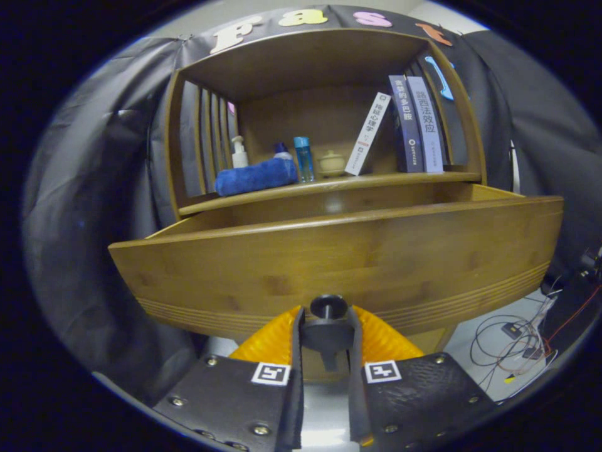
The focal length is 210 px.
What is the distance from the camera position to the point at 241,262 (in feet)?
0.536

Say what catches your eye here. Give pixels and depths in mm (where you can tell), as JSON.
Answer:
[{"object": "white pump bottle", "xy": [239, 152], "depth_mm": 524}, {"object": "rolled blue towel", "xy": [256, 176]}, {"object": "slim blue bottle", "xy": [303, 158]}, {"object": "small cream lidded pot", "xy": [333, 162]}, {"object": "small dark round knob", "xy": [328, 306]}]

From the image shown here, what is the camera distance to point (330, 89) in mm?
528

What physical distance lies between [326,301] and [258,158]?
2.035 ft

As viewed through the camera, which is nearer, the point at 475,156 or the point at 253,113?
the point at 475,156

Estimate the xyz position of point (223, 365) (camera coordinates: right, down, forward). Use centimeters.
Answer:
(-3.8, 6.9, 6.6)

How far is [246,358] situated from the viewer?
80 mm

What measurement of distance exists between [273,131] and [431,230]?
0.638 metres

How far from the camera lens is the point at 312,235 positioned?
14.5cm

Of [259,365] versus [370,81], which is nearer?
[259,365]

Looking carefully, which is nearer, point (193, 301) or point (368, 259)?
point (368, 259)

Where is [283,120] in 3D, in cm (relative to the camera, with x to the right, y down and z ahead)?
(-6.9, -40.2, 60.1)

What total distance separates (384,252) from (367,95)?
665 millimetres

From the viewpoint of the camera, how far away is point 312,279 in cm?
15.9

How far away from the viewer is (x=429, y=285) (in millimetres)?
148

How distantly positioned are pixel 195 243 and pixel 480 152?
457mm

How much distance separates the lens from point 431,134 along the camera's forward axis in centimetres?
33.6

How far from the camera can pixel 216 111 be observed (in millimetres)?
428
